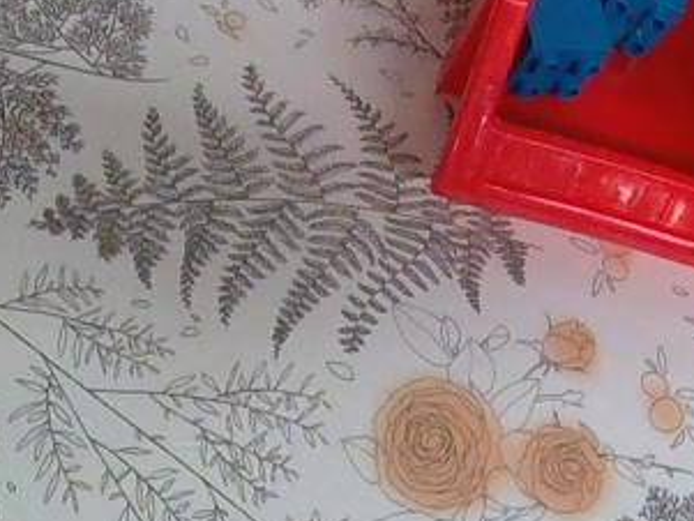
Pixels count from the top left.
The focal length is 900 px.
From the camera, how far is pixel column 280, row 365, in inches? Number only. 10.9
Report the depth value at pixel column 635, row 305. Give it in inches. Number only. 12.2
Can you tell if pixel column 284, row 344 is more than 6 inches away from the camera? Yep.
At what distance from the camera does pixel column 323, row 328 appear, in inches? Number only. 11.2
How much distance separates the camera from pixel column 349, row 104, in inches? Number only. 12.4
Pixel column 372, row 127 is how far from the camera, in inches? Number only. 12.3
